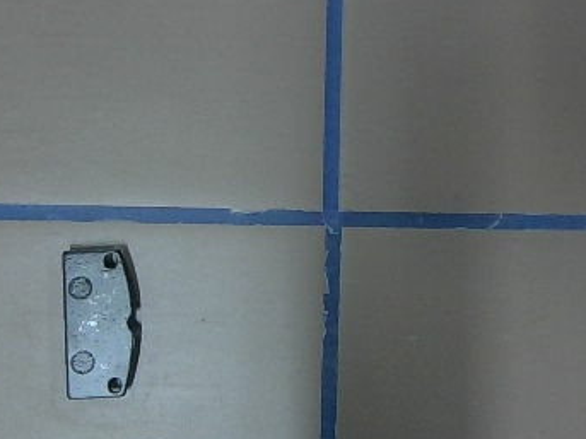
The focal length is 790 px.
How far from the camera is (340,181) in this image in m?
0.494

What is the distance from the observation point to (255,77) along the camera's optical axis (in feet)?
1.613

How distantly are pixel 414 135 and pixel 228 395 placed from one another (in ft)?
0.651

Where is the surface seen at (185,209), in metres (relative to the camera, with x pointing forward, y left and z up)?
(0.495, 0.066, 0.007)

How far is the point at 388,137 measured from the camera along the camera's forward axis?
1.617 ft

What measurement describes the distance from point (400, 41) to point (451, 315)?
0.175m

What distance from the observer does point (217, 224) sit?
49.5 centimetres

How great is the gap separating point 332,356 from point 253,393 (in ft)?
0.176

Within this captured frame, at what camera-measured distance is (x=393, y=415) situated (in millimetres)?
500

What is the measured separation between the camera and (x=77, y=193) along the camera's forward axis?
49.5 cm

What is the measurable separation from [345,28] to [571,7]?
14.5 centimetres

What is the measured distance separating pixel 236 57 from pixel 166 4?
5.4cm

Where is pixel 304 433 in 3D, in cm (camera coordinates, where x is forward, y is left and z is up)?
(50.0, -0.8, -13.2)

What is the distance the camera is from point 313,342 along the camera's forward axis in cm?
49.8

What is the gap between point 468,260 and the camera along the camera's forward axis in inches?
19.50

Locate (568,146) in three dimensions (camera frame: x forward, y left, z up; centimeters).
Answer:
(49.3, -17.4, 4.6)

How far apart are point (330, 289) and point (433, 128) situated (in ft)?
0.392

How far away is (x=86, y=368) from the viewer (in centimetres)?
49.0
